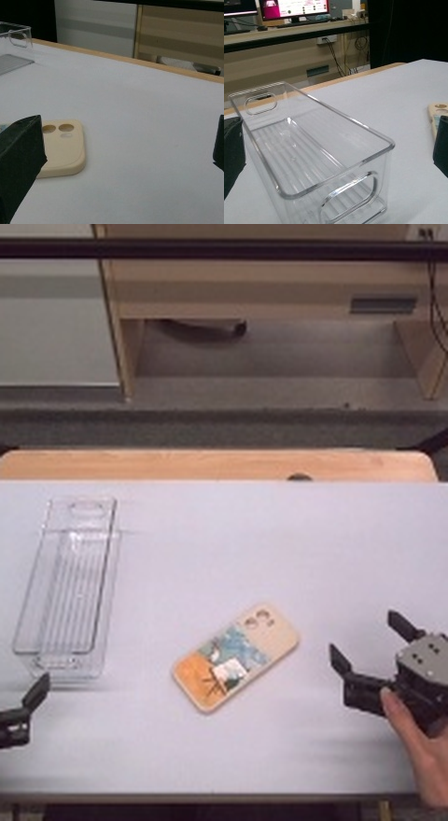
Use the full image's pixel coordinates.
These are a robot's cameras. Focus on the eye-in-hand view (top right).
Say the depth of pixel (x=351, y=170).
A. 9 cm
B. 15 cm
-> B
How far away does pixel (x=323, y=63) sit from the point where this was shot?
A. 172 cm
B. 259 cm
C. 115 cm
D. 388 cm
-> A
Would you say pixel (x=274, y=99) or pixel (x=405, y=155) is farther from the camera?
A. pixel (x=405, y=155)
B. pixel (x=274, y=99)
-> B
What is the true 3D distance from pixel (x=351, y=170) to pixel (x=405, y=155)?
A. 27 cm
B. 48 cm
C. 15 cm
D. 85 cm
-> C
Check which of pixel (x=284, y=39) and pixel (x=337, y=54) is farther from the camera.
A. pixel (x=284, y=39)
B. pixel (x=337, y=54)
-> B
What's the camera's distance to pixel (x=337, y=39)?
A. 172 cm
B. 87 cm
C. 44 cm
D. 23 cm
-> A
